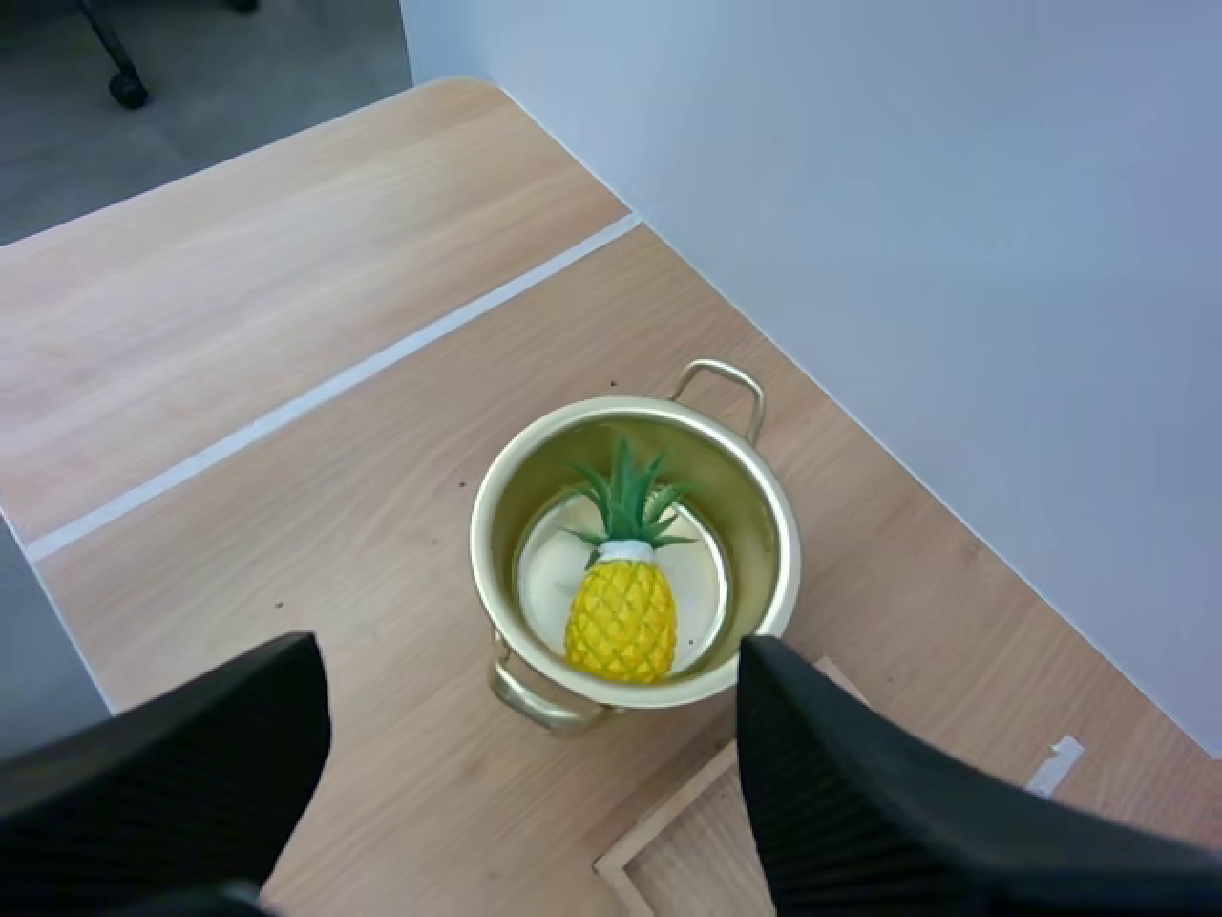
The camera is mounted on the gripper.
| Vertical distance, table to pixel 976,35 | 24 centimetres |
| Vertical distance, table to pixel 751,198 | 9 centimetres |
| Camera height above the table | 41 centimetres |
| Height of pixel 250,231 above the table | 0 centimetres |
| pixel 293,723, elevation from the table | 29 centimetres |
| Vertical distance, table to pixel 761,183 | 10 centimetres |
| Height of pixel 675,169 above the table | 6 centimetres |
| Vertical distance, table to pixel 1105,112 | 24 centimetres |
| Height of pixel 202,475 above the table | 0 centimetres |
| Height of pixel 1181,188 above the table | 24 centimetres |
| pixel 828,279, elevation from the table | 8 centimetres |
